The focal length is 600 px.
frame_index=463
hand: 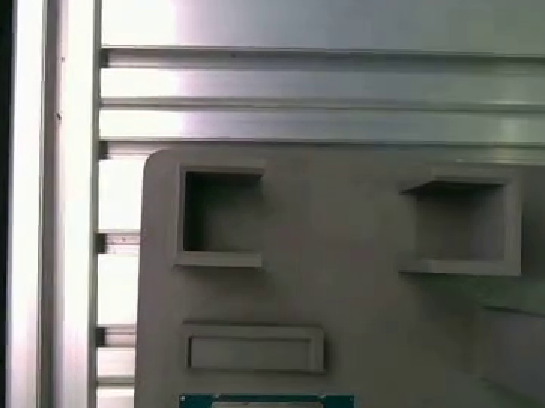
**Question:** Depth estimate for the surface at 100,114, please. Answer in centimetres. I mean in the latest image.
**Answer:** 25.5 centimetres

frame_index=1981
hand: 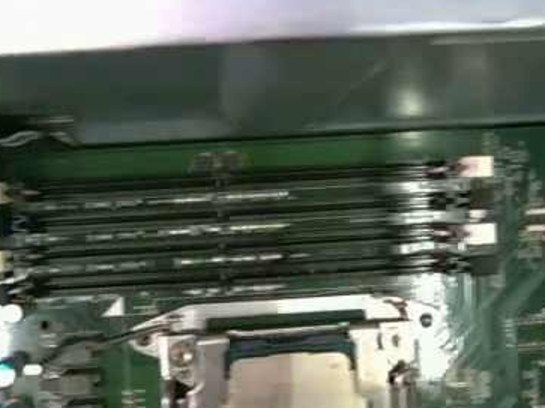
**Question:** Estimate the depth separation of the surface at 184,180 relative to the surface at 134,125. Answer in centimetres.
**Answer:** 2.6 centimetres

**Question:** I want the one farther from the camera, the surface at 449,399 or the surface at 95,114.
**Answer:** the surface at 449,399

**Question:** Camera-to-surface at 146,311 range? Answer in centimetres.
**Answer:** 19.4 centimetres

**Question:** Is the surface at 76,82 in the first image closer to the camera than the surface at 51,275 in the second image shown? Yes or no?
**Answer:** no

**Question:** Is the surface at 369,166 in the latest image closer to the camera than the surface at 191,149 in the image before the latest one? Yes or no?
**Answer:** yes

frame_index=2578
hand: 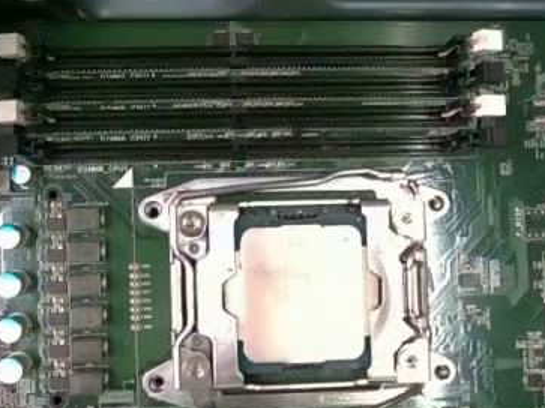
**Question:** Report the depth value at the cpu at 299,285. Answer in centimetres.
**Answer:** 18.9 centimetres

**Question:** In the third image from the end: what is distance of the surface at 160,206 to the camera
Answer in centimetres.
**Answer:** 24.7 centimetres

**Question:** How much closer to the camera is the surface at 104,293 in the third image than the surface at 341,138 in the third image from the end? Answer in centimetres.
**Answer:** 7.5 centimetres

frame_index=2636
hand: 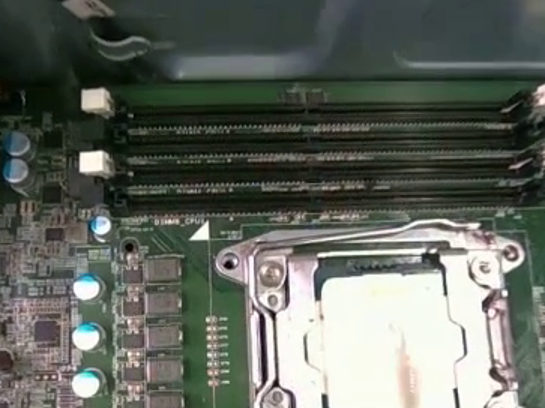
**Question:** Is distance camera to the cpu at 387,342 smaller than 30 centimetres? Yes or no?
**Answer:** yes

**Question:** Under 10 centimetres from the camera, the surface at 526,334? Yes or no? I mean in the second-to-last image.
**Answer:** no

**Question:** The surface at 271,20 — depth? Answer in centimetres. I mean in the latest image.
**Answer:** 18.1 centimetres

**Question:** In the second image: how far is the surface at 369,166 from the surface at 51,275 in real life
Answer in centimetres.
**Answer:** 11.1 centimetres

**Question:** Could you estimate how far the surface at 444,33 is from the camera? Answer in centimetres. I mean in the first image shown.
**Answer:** 27.2 centimetres

